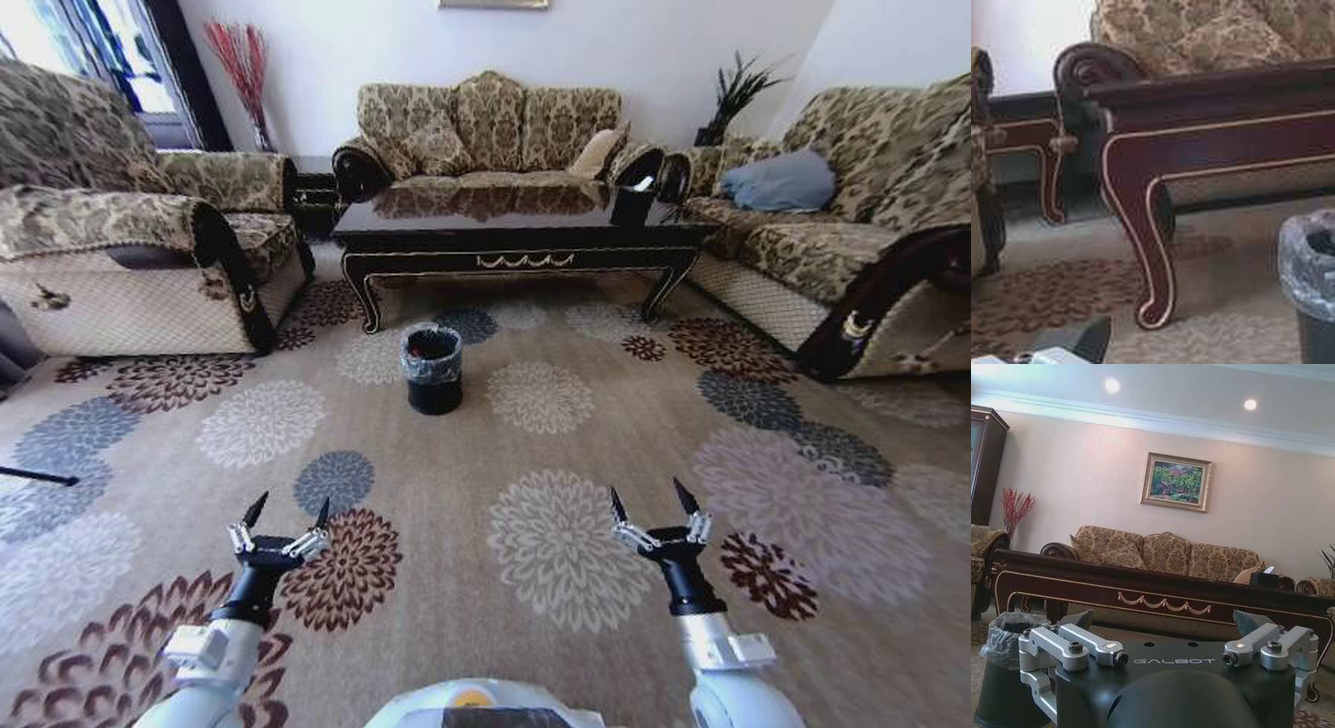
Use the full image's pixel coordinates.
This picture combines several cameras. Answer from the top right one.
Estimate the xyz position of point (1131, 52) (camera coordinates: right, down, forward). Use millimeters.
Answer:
(-74, -479, 2647)

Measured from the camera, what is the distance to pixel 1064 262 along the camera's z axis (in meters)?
2.177

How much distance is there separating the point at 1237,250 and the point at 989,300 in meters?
0.685

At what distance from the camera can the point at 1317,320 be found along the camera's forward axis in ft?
2.954

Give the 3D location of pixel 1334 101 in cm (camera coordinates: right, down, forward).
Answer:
(37.2, -16.5, 141.7)

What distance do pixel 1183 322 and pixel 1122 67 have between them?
1.291 metres

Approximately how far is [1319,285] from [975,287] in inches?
53.30

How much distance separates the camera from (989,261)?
6.969 ft

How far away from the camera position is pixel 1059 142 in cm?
266.4

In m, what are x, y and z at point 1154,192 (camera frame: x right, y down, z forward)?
(0.007, 0.022, 1.460)

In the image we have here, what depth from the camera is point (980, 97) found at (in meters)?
2.126

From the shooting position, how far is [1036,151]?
2.719 metres

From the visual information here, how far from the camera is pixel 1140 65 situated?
2645 mm

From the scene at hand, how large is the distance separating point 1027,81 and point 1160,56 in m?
0.998

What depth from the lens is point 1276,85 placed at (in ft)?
4.597

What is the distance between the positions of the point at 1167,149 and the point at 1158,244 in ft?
0.651

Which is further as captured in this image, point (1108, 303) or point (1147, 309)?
point (1108, 303)

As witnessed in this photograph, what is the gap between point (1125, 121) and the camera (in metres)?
1.429

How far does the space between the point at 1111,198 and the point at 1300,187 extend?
4.350ft
